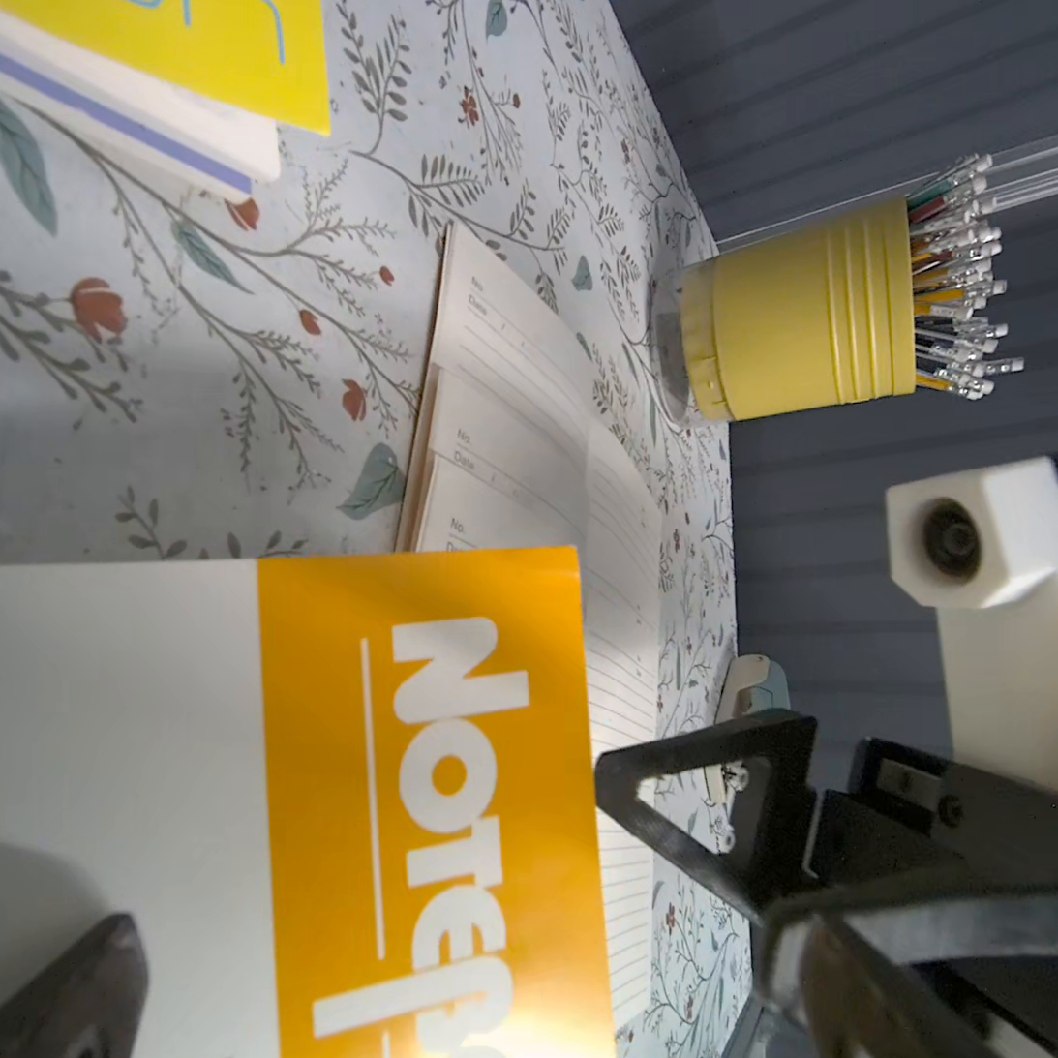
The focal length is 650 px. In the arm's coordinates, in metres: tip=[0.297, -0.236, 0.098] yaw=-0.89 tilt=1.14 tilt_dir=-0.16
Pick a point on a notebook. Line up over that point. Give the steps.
Notebook: pixel (526, 477)
Going straight down, the gripper lands at: (338, 919)
Gap right in the picture: about 0.140 m
Gap up in the picture: about 0.118 m
Picture right, in the arm's axes = (cos(yaw), sin(yaw)) = (cos(-0.89), sin(-0.89)) = (0.629, -0.777)
Picture up, in the arm's axes = (-sin(yaw), cos(yaw)) = (0.777, 0.629)
Move = gap right * picture right + gap up * picture up = 0.140 * (0.629, -0.777) + 0.118 * (0.777, 0.629) = (0.180, -0.035) m
Target = tip + move = (0.297, -0.236) + (0.180, -0.035) = (0.477, -0.271) m
Distance to move = sqrt(0.180^2 + (-0.035)^2) = 0.183 m
Lined up before moving (within 0.02 m)? 0.183 >= 0.02, so no
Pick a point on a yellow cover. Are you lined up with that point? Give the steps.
Yellow cover: pixel (242, 50)
Going straight down, the gripper lands at: (338, 919)
Gap right in the picture: about -0.018 m
Gap up in the picture: about 0.151 m
Picture right, in the arm's axes = (cos(yaw), sin(yaw)) = (cos(-0.89), sin(-0.89)) = (0.629, -0.777)
Picture up, in the arm's axes = (-sin(yaw), cos(yaw)) = (0.777, 0.629)
Move = gap right * picture right + gap up * picture up = -0.018 * (0.629, -0.777) + 0.151 * (0.777, 0.629) = (0.106, 0.109) m
Target = tip + move = (0.297, -0.236) + (0.106, 0.109) = (0.403, -0.127) m
Distance to move = sqrt(0.106^2 + 0.109^2) = 0.152 m
Lined up (within 0.02 m)? 0.152 >= 0.02, so no
